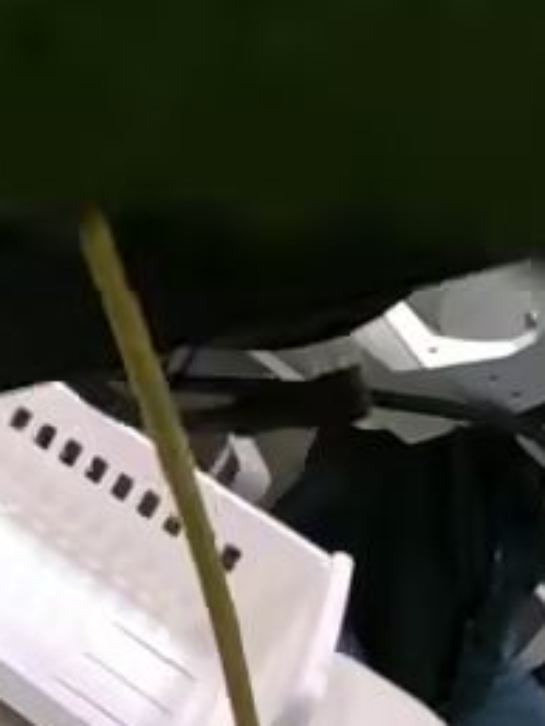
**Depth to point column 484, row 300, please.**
35.1 centimeters.

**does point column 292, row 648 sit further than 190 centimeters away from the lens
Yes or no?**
No.

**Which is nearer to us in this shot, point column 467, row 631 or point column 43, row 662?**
Point column 43, row 662.

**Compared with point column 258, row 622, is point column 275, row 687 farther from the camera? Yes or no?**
No.

